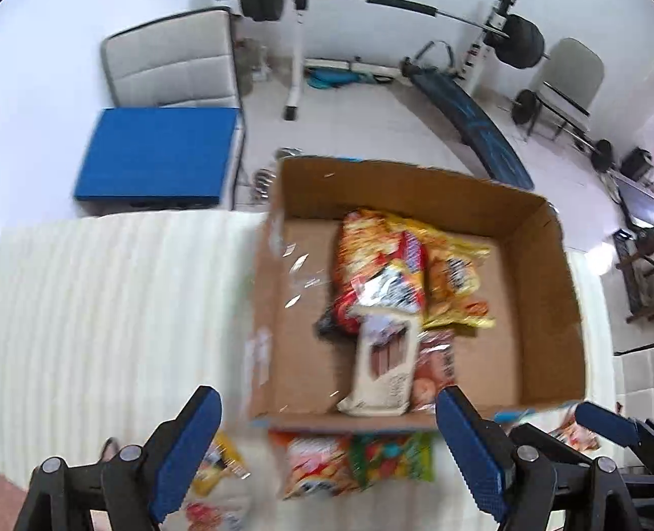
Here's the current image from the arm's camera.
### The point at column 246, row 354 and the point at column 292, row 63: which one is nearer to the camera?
point at column 246, row 354

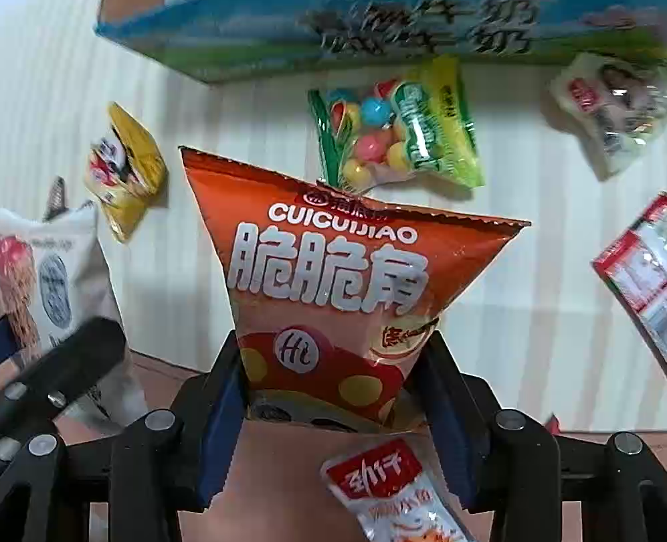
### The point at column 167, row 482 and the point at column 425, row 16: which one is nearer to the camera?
point at column 167, row 482

